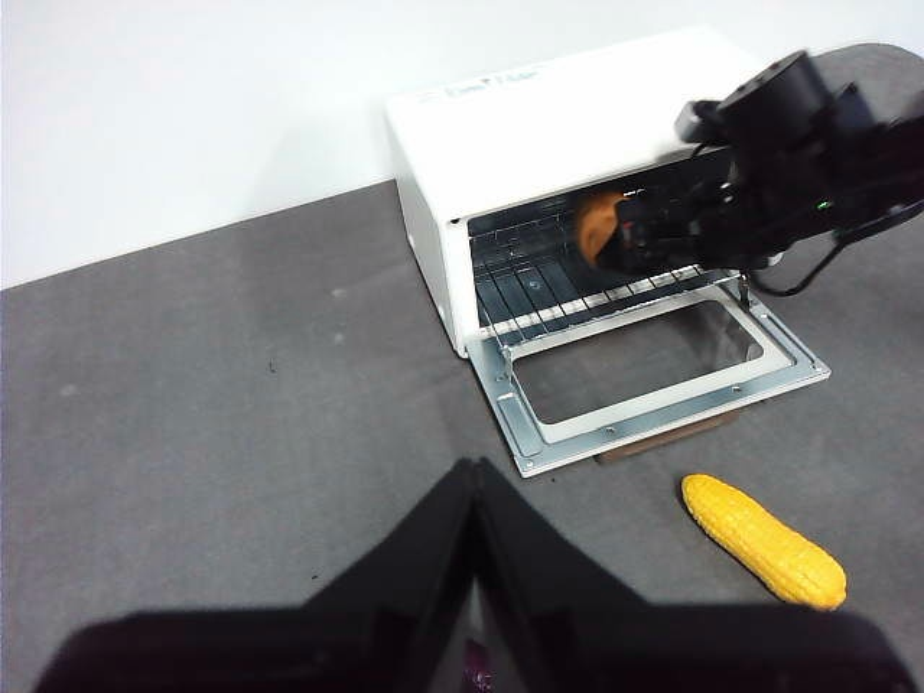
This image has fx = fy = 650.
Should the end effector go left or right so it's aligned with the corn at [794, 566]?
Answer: Right!
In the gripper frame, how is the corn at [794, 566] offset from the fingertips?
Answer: 9.1 inches right / 9.6 inches down / 11.2 inches forward
